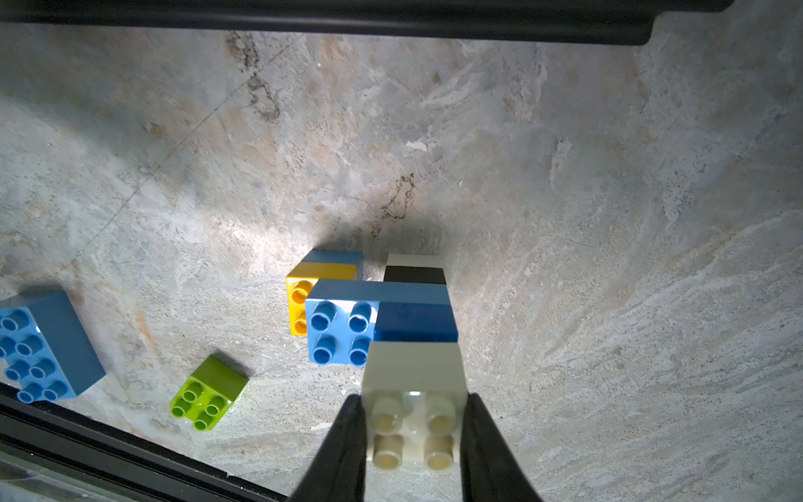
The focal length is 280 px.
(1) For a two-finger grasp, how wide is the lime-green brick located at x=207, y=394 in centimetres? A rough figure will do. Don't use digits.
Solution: three centimetres
